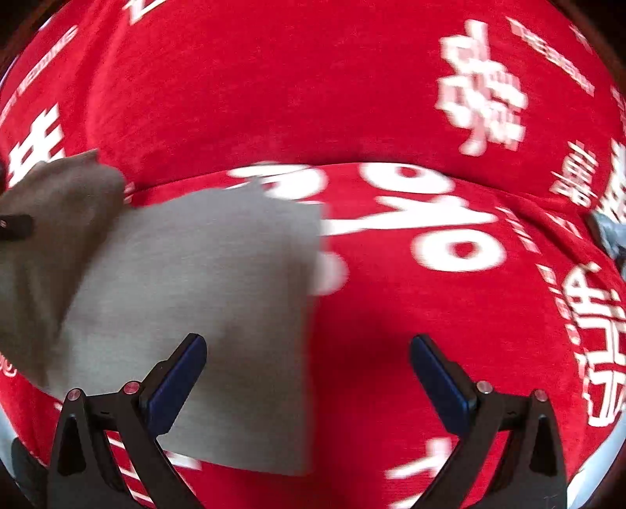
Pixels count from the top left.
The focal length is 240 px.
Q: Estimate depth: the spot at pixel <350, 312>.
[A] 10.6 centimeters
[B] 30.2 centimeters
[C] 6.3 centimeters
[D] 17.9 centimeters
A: [D]
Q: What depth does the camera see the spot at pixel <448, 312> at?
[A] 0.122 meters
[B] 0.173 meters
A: [B]
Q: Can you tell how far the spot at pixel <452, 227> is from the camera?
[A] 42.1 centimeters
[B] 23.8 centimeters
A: [B]
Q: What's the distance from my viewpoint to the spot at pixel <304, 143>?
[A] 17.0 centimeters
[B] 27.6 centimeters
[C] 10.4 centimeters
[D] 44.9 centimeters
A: [B]
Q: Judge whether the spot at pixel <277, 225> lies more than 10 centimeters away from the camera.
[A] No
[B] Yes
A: [B]
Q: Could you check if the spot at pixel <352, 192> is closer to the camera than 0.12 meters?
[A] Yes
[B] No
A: [B]
